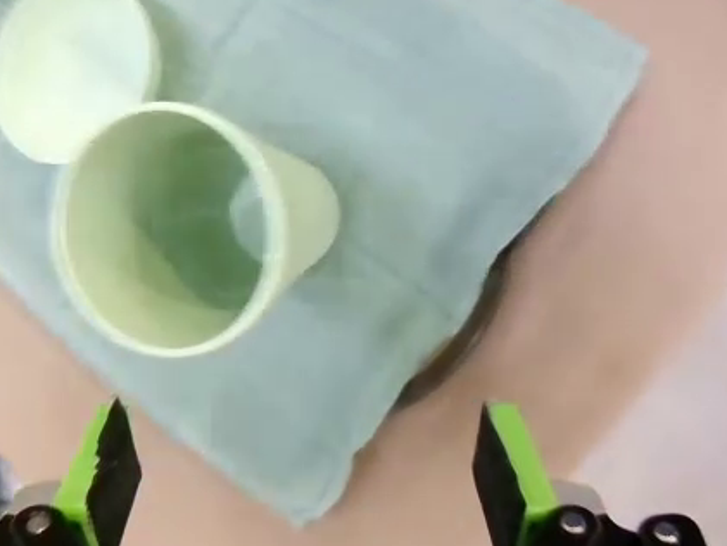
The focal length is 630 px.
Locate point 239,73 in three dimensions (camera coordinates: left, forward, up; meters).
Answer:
(0.071, 0.346, 0.116)

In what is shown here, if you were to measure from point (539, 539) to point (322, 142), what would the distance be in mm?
280

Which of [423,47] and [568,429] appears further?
[568,429]

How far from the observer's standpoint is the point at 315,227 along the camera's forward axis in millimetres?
269

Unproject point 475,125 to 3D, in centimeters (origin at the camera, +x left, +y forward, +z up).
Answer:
(-6.1, 32.4, 7.8)

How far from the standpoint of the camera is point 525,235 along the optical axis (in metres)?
0.341

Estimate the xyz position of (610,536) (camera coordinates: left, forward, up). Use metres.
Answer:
(-0.043, 0.097, -0.045)

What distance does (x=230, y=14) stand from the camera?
0.342 meters

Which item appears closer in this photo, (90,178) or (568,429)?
(90,178)

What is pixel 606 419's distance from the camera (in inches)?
13.73

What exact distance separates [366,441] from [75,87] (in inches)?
10.32

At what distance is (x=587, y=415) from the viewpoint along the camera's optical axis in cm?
35.0

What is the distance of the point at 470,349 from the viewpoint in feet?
1.053

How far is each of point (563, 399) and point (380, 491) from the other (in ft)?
0.411

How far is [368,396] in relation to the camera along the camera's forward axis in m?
0.350

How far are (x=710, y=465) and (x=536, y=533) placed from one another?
1367 millimetres

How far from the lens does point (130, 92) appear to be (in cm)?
31.4

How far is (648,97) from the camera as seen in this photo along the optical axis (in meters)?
0.321

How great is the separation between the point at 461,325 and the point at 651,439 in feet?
3.577

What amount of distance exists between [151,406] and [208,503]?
85mm

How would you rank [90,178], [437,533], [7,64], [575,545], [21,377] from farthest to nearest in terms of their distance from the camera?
[21,377]
[437,533]
[7,64]
[90,178]
[575,545]

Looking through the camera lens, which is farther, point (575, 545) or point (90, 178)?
point (90, 178)

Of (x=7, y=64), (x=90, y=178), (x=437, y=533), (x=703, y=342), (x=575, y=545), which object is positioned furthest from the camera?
(x=703, y=342)
